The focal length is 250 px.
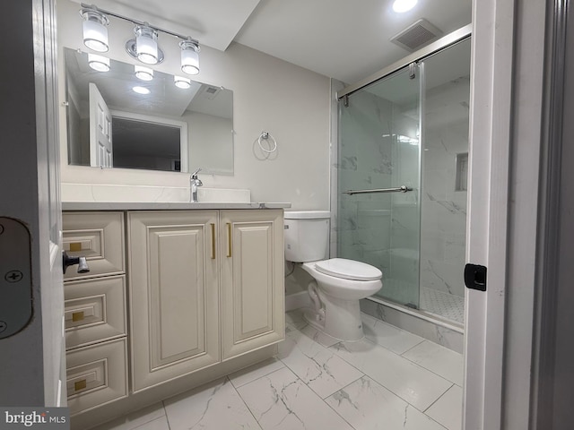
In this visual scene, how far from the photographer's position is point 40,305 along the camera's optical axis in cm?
22

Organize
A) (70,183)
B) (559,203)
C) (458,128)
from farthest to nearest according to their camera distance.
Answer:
(458,128) → (70,183) → (559,203)

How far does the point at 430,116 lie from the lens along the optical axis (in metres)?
2.37

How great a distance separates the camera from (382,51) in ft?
6.00

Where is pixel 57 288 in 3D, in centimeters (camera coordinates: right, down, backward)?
(-40, 13, -44)

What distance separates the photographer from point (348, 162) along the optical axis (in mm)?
2252

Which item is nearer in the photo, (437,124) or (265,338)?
(265,338)

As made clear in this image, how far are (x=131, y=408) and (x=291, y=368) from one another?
73 cm

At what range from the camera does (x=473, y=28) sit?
48cm

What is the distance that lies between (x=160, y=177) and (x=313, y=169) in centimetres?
117

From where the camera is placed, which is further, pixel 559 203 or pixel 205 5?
pixel 205 5

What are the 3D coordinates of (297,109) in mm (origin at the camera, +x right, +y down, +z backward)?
(83, -846, -2027)

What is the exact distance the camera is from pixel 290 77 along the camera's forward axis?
1979mm

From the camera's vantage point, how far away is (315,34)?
5.40 ft

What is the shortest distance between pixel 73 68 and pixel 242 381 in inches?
70.9

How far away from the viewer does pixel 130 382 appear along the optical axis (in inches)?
39.1

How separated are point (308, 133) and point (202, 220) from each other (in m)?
1.32

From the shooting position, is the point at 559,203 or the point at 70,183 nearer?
the point at 559,203

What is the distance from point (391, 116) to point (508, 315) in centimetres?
198

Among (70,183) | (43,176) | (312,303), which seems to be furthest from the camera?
(312,303)

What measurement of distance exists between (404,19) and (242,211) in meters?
1.50

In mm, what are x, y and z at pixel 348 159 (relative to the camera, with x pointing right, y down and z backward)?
(547, -491, -2250)

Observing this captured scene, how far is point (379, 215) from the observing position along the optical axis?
2174 millimetres
